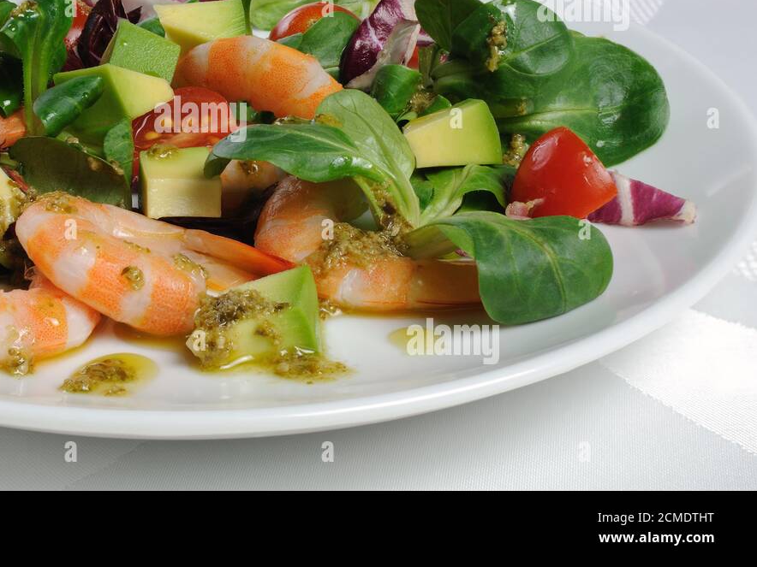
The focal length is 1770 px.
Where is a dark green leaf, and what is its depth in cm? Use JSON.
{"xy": [523, 262], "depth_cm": 36.3}
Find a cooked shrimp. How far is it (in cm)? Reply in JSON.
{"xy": [134, 262], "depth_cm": 36.7}
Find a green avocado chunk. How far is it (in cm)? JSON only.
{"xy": [259, 321], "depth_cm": 35.9}
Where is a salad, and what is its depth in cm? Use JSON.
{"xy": [185, 154], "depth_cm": 41.0}
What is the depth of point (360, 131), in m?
0.40
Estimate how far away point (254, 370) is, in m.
0.35
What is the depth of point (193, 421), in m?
0.33
